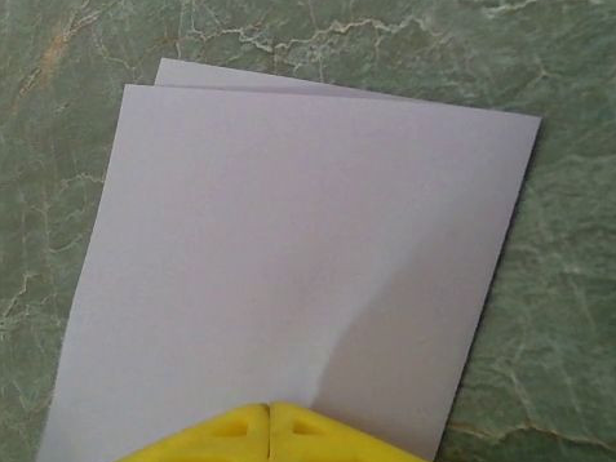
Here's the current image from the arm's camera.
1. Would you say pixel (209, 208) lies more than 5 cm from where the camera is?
Yes
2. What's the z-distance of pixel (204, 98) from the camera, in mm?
Roughly 115 mm from the viewpoint.
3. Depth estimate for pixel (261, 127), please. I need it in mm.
Estimated at 104 mm.
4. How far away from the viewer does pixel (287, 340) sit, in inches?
About 3.8 in from the camera.
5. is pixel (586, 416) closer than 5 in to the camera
Yes
